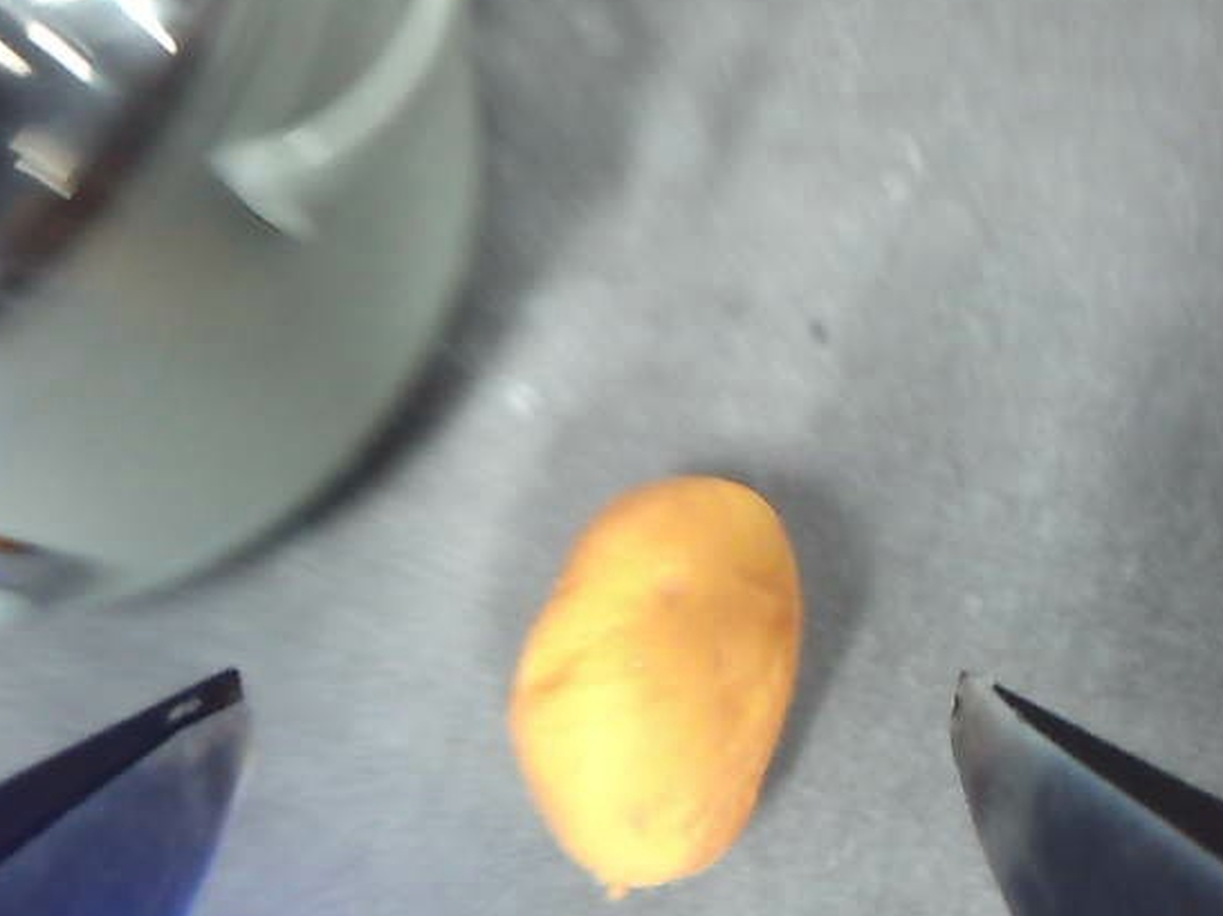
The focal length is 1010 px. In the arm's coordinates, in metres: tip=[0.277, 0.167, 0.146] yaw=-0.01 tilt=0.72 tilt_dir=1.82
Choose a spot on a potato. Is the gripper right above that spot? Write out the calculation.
Potato: pixel (660, 652)
Spot straight below the gripper: (683, 745)
Error right in the picture ≈ -0.004 m
Error up in the picture ≈ 0.019 m
Picture right, in the arm's axes = (cos(yaw), sin(yaw)) = (cos(-0.01), sin(-0.01)) = (1.000, -0.010)
Picture up, in the arm's axes = (-sin(yaw), cos(yaw)) = (0.010, 1.000)
Move = error right * picture right + error up * picture up = -0.004 * (1.000, -0.010) + 0.019 * (0.010, 1.000) = (-0.004, 0.019) m
Target = tip + move = (0.277, 0.167) + (-0.004, 0.019) = (0.273, 0.186) m
Length of the move = sqrt((-0.004)^2 + 0.019^2) = 0.019 m
Lined up (within 0.02 m)? 0.019 < 0.02, so yes
